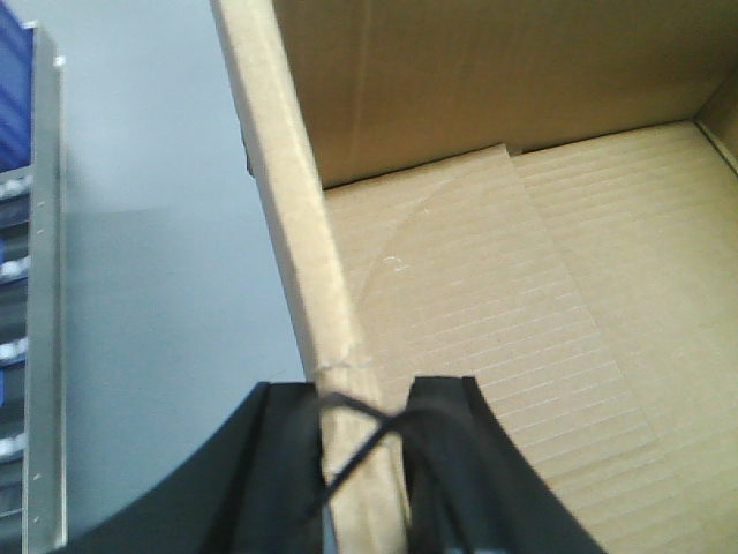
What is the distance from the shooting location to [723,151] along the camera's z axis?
370mm

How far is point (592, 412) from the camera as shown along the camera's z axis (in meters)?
0.308

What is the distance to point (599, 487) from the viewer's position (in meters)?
0.288

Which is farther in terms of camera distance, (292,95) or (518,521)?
(292,95)

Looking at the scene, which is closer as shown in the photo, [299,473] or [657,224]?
[299,473]

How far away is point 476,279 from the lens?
1.113 ft

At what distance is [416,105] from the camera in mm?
296

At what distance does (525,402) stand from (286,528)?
0.253 metres

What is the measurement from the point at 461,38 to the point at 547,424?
0.651 feet

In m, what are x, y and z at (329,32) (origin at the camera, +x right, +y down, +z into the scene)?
(-0.011, -0.094, 0.245)

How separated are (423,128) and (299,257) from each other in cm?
22.9

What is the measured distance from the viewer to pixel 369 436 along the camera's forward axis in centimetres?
10.1

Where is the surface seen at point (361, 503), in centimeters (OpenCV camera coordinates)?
(0.1, 4.3, 9.7)

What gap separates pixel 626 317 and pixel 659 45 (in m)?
0.161

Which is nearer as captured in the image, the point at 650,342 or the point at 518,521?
the point at 518,521

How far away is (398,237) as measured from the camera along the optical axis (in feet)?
1.141

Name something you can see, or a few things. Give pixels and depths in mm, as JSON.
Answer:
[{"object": "carton", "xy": [496, 266], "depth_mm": 345}]

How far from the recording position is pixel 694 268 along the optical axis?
0.329m
